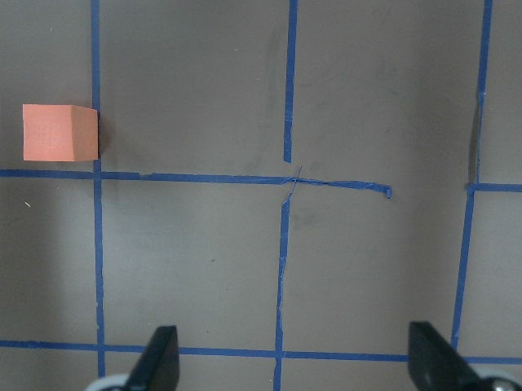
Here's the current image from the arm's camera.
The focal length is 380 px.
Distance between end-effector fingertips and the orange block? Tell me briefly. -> About 0.380 meters.
